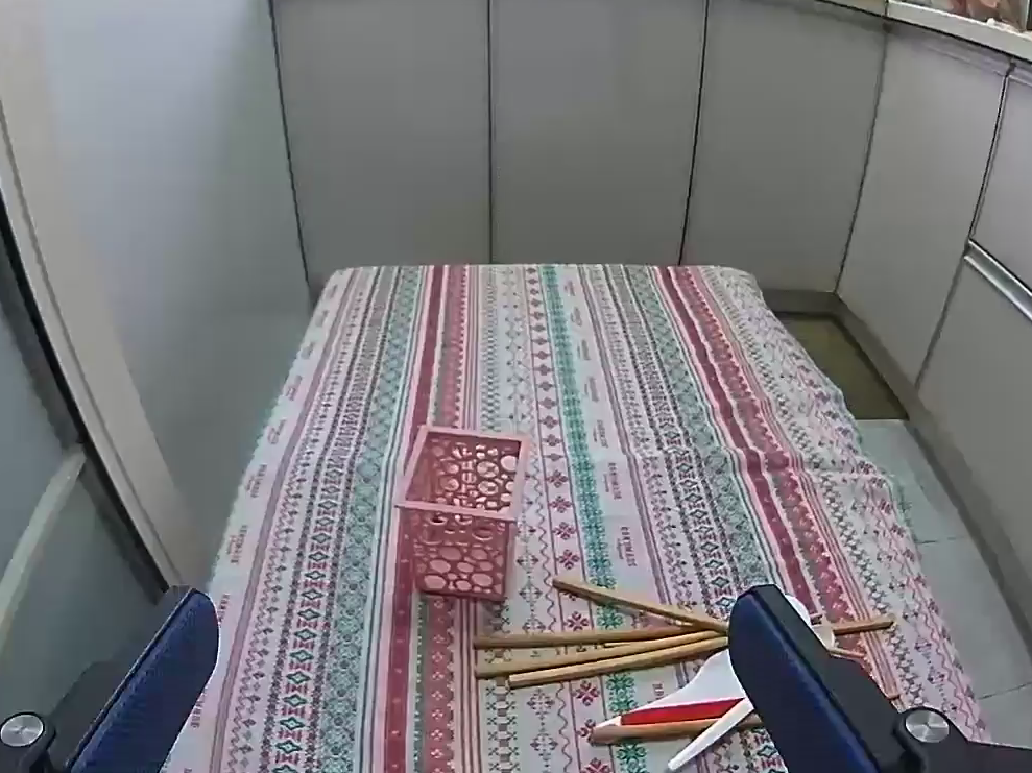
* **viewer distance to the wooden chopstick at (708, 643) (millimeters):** 416
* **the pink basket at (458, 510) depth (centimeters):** 39.7
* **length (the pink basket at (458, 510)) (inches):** 4.8
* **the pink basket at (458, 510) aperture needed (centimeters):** 7.6
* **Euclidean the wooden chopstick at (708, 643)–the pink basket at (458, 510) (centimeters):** 20.5
